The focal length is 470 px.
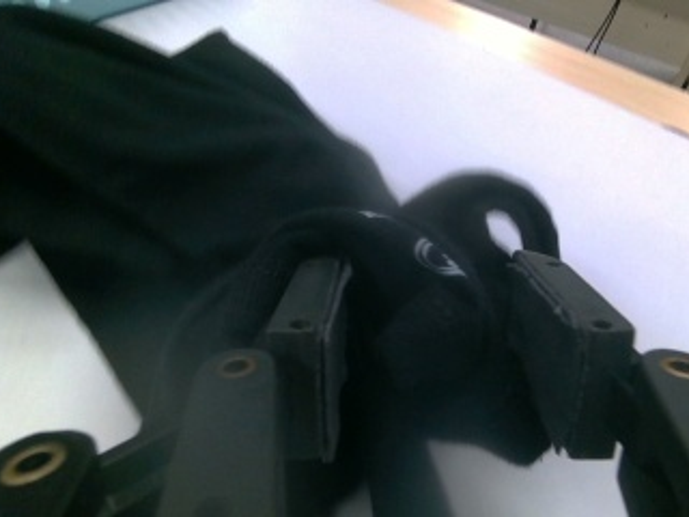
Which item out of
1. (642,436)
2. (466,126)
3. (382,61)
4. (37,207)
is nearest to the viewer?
(642,436)

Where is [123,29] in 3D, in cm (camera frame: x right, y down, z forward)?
(-16.8, -17.6, 37.1)

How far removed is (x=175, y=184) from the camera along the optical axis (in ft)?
0.640

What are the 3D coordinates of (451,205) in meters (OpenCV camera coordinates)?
(0.038, -0.019, 0.162)

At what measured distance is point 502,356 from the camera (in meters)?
0.113

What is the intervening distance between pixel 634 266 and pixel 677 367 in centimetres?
18.5

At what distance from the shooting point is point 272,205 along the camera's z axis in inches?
7.31

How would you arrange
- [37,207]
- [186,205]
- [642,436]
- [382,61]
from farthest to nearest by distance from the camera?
[382,61]
[37,207]
[186,205]
[642,436]

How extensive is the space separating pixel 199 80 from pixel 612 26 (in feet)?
4.615

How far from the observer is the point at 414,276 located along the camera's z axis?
11.2 cm

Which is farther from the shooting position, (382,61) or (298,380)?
(382,61)

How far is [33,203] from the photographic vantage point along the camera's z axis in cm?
22.2

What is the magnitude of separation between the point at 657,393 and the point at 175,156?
18.5 centimetres

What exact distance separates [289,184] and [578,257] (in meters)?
0.146

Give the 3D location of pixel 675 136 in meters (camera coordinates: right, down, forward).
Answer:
(0.218, -0.080, 0.288)

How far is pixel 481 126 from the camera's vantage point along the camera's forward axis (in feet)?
0.965

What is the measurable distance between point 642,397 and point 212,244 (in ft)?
0.509

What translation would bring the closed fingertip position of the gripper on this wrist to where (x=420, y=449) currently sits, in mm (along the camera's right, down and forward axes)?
(9, 60, 54)

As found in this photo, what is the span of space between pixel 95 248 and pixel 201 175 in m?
0.056

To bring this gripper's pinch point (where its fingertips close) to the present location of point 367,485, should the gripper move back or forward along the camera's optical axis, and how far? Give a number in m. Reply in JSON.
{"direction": "forward", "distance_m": 0.038}

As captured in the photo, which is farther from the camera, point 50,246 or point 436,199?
point 50,246

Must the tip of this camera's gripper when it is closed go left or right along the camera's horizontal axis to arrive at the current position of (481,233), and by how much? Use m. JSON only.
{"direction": "right", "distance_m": 0.029}

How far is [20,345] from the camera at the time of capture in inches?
7.79

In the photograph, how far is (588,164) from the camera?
10.63 inches

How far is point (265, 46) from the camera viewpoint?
1.171 ft

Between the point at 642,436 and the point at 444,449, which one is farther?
the point at 444,449

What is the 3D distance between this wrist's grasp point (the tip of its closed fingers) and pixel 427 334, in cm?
1.0
